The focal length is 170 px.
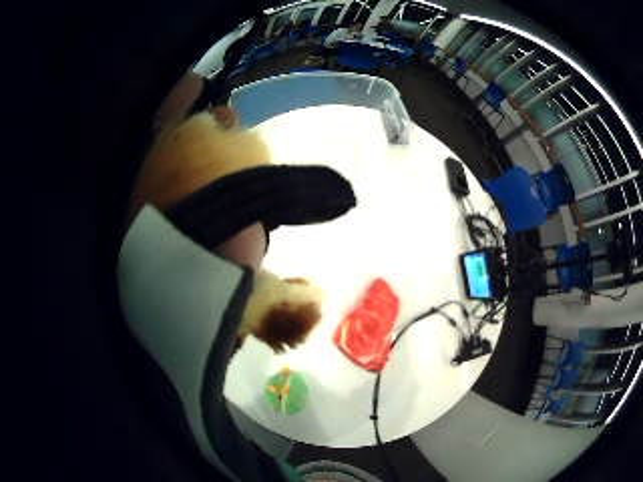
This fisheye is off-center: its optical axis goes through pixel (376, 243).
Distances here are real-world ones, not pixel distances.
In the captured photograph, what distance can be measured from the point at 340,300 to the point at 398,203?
10.02 inches

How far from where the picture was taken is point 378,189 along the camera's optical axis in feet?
1.244

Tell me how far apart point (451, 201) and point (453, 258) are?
0.176 meters

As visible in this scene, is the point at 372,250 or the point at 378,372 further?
the point at 372,250

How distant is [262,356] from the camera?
8.28 inches

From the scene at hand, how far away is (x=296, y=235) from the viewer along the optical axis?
0.959ft

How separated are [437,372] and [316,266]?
394 mm

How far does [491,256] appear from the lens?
32.5 centimetres

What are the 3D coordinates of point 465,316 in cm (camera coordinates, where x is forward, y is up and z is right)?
(37.6, -19.9, 23.9)

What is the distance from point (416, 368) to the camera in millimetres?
304

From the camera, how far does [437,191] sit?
1.474 feet

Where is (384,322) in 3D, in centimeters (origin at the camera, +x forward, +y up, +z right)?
(26.2, -13.6, 1.3)

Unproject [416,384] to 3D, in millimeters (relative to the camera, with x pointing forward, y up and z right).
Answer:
(292, -343, 97)

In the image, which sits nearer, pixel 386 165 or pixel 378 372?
pixel 378 372

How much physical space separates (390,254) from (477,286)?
0.236 metres

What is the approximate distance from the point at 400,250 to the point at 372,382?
30.3cm

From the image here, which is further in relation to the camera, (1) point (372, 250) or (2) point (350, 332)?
(1) point (372, 250)

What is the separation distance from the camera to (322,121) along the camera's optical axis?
370 mm

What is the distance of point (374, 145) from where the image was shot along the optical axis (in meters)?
0.410

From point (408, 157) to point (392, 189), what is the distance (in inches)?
5.72

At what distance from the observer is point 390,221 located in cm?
36.9
